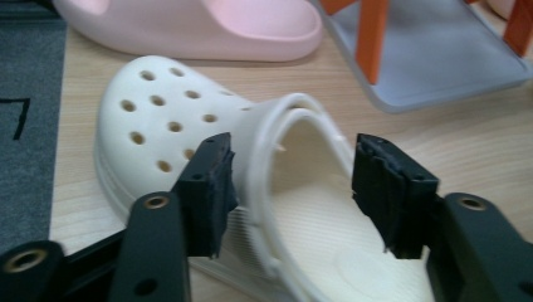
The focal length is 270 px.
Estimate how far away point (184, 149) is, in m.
0.17
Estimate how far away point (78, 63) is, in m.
0.24
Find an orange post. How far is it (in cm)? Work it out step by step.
Pixel: (371, 54)
Endpoints: (358, 39), (383, 42)
Apparent size = sqrt((383 - 358)**2 + (42 - 39)**2) = 25 px
Physical size ~ 2.5 cm
Distance from the camera = focal length * physical size / apparent size = 270 * 2.5 / 25 = 27.0 cm
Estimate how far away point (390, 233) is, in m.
0.08
